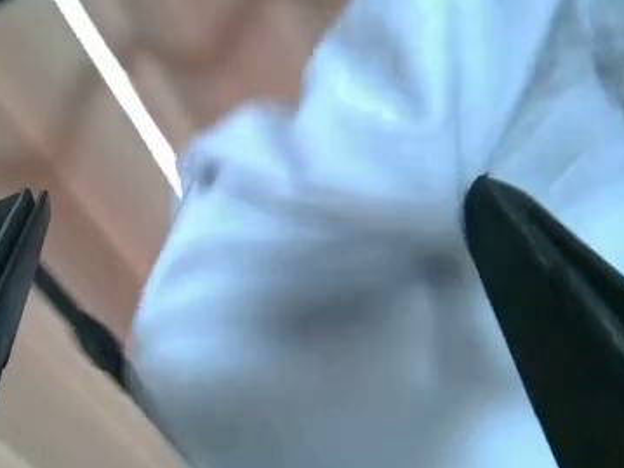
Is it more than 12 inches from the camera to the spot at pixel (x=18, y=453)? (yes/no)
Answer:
Yes
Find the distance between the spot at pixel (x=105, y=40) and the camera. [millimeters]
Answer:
About 577 millimeters.
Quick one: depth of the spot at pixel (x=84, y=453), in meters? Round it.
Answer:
About 0.84 meters from the camera.
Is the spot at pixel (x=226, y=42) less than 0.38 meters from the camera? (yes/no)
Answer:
No
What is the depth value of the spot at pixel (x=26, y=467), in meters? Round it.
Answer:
Around 0.79 meters.
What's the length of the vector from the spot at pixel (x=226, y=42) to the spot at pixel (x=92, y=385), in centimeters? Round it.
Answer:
The distance is about 54 centimeters.
